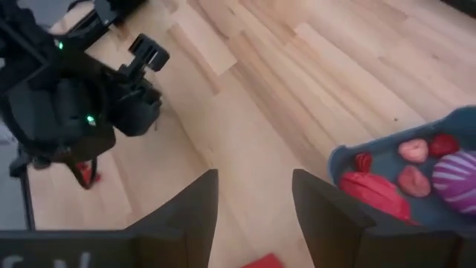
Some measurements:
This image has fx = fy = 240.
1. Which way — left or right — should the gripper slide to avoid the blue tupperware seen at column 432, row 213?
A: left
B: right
A
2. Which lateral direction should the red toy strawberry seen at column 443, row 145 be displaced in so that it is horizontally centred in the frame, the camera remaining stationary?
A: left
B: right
A
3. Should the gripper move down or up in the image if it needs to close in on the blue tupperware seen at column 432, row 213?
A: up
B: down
B
